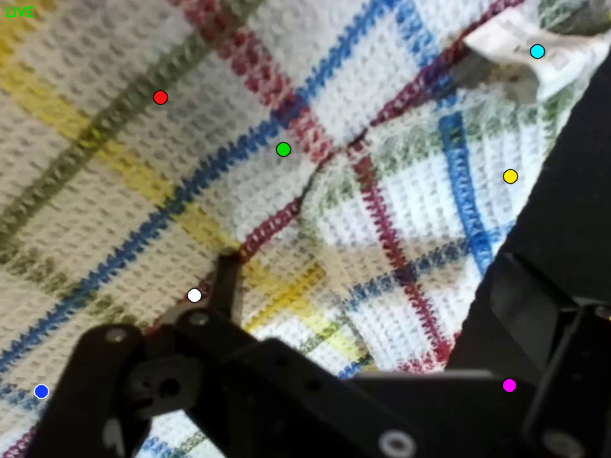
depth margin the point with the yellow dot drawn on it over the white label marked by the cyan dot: 2.1 centimetres.
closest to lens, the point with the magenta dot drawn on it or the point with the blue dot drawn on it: The point with the magenta dot drawn on it.
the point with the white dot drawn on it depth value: 15.5 centimetres.
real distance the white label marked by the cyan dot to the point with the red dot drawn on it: 10.8 centimetres.
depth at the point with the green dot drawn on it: 13.9 centimetres.
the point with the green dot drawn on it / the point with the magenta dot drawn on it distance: 8.5 centimetres.
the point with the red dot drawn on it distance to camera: 12.1 centimetres.
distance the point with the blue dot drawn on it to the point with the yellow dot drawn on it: 17.3 centimetres.
